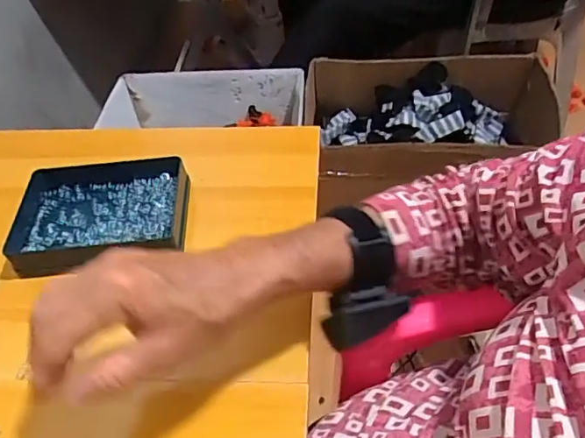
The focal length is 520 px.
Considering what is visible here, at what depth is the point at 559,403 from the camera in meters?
0.234

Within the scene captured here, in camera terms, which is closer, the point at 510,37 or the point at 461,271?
the point at 461,271

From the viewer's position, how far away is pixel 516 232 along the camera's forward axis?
1.087 ft

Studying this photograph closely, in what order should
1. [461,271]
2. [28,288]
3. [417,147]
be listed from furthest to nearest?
1. [417,147]
2. [28,288]
3. [461,271]

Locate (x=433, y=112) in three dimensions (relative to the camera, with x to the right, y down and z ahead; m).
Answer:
(0.279, -0.210, 1.017)

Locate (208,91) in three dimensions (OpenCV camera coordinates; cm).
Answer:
(-17.9, -27.1, 111.3)

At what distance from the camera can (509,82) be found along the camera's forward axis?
1.066 metres

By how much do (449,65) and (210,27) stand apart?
0.779 m

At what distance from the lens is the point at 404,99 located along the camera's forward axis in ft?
3.433

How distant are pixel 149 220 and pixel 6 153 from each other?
0.221 metres

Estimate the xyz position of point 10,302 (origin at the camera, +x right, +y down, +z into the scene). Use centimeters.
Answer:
(-24.1, 7.2, 45.4)

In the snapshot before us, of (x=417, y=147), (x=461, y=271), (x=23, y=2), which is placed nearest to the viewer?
(x=461, y=271)

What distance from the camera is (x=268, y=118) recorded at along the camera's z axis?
1.091 metres

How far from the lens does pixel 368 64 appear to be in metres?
1.055

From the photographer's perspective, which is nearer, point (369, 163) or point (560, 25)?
point (369, 163)

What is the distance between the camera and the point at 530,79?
3.384 ft

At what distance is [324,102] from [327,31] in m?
0.149

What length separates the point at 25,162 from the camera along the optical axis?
22.49 inches

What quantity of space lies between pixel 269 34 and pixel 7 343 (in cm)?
114.0

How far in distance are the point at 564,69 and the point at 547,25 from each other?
0.128 m

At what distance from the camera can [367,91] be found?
3.619ft

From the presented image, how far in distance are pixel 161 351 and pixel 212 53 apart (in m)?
1.302

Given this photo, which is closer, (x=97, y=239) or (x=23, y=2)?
(x=97, y=239)
